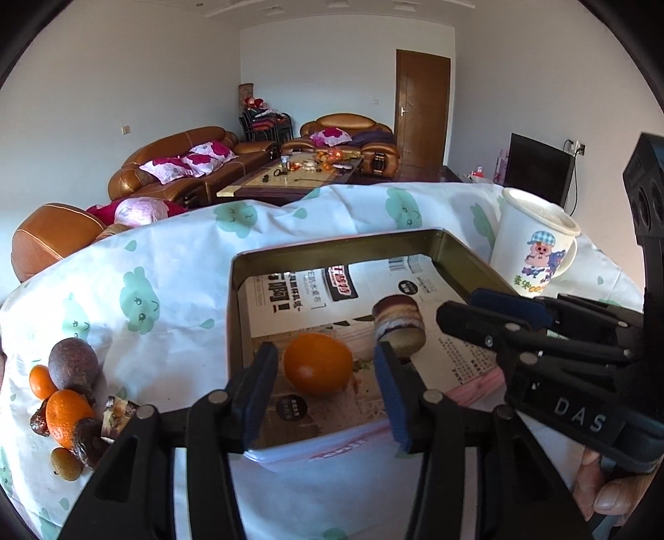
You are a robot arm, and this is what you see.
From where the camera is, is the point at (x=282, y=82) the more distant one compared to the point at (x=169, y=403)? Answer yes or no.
yes
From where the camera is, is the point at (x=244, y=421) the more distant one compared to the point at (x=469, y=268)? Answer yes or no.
no
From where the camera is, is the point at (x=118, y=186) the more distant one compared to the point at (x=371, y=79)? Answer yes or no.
no
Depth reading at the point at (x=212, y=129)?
about 2.70 m
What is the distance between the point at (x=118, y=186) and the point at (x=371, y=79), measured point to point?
about 3.82 m
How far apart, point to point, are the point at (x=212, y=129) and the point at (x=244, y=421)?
about 3.68 m
